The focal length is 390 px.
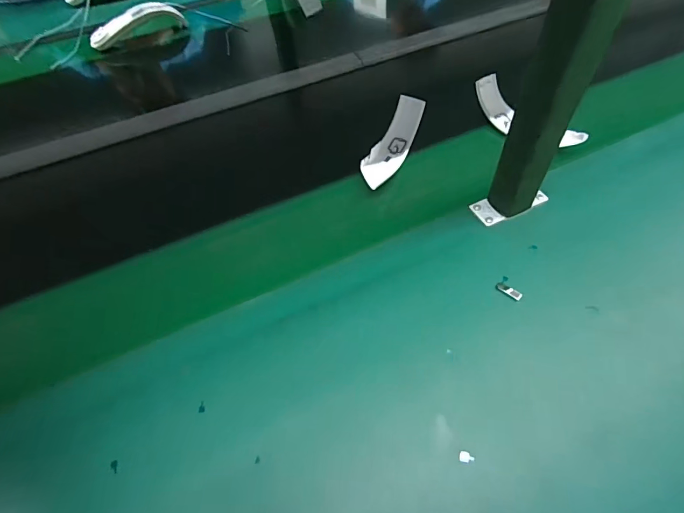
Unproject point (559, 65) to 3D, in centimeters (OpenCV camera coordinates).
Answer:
(19.7, -17.2, 35.2)

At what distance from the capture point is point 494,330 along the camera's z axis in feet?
1.34

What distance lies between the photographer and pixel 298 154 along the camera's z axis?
1.03 metres

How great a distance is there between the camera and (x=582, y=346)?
395 millimetres

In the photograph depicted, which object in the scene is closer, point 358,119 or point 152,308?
point 152,308

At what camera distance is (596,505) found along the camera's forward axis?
0.32 meters

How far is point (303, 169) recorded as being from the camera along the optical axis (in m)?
1.05

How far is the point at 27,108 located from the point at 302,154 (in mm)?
889

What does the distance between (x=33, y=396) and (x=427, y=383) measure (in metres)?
0.38

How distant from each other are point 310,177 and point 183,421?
0.78m

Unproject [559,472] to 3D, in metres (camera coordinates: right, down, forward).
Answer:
(0.194, 0.193, 0.335)

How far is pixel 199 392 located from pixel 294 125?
756 mm

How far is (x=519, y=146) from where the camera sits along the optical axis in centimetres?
42.9

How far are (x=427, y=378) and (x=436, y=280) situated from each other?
0.11 metres

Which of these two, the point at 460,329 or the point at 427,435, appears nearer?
the point at 427,435

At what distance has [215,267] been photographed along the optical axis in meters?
0.52

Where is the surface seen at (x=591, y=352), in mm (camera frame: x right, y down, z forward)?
(258, 99, 391)

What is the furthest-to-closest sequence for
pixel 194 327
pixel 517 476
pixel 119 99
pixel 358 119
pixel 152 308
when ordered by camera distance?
pixel 119 99, pixel 358 119, pixel 152 308, pixel 194 327, pixel 517 476

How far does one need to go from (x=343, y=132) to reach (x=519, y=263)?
694mm

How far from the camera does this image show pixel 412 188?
0.55 meters

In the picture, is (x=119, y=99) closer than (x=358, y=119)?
No

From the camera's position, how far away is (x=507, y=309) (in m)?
0.42

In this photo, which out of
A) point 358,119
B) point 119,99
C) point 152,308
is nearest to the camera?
point 152,308
